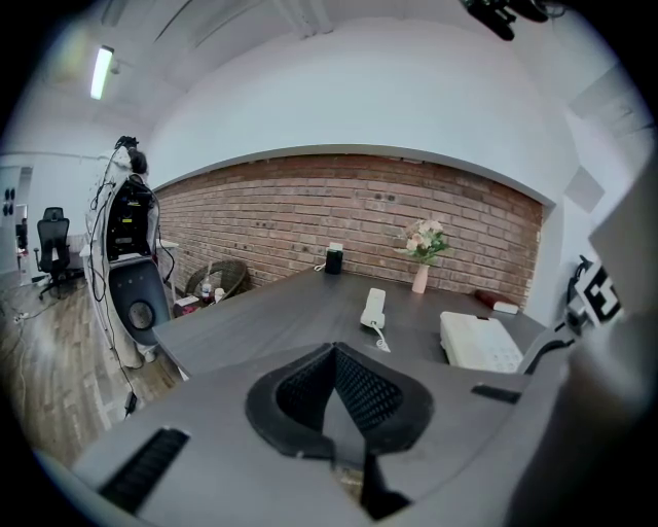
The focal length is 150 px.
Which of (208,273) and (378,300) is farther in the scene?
(208,273)

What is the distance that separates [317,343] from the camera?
0.853 feet

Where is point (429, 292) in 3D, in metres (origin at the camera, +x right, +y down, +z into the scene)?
(0.467, 0.136, 0.671)

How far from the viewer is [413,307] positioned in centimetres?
48.0

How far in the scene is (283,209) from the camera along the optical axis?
95.1 cm

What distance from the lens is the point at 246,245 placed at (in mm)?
1070

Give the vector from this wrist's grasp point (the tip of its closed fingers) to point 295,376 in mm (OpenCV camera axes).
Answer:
(-26, 2, -44)

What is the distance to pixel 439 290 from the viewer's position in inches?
28.51

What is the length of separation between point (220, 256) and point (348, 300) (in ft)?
4.071

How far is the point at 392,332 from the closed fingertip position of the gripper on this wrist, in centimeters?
26.2

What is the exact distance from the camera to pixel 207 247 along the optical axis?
1.216 metres

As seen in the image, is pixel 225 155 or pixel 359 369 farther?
pixel 225 155

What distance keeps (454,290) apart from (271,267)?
115.1cm

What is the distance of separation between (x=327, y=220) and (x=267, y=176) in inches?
22.15

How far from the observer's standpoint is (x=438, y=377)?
0.614 ft

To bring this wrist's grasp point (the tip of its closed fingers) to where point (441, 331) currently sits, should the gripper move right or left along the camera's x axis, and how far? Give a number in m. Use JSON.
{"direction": "right", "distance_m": 0.223}

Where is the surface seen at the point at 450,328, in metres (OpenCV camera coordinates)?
(0.222, 0.121, 0.237)

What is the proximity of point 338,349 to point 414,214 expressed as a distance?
0.848 m

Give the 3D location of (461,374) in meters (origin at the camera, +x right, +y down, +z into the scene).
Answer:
(0.221, 0.188, 0.186)

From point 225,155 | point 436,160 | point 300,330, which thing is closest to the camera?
point 300,330

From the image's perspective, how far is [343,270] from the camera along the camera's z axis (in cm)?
89.3

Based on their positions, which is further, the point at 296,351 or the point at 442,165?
the point at 442,165

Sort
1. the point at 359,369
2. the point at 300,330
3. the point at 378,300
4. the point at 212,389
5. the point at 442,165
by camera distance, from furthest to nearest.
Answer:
the point at 442,165 > the point at 378,300 > the point at 300,330 > the point at 212,389 > the point at 359,369

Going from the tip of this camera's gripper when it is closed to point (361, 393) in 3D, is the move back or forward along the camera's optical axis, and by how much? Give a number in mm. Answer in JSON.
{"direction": "back", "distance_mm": 39}

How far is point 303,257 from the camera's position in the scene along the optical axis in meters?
0.952

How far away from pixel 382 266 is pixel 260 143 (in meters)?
1.074

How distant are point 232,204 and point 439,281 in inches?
60.46
